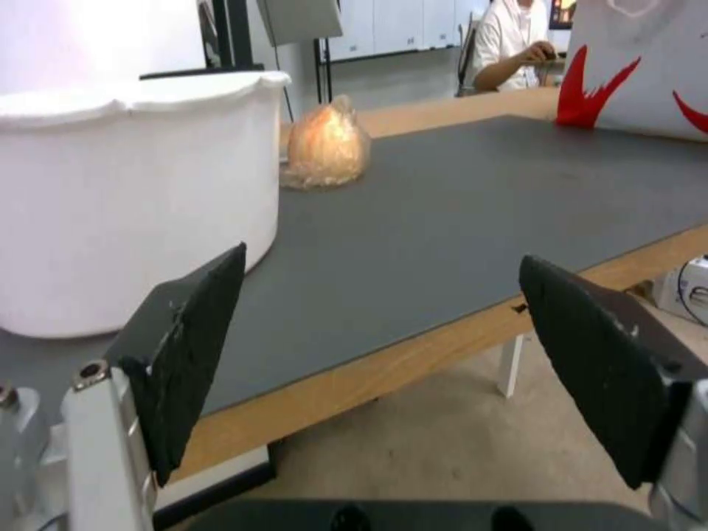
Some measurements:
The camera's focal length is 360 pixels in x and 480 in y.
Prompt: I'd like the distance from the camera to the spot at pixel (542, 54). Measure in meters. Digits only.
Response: 1.714

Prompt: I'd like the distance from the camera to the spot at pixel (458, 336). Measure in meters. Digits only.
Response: 0.202

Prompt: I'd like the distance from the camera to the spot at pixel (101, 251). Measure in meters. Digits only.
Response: 0.181

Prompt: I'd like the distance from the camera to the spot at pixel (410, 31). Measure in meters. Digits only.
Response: 2.952

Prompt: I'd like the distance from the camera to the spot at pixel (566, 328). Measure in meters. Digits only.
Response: 0.100

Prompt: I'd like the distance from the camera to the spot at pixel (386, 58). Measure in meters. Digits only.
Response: 3.112

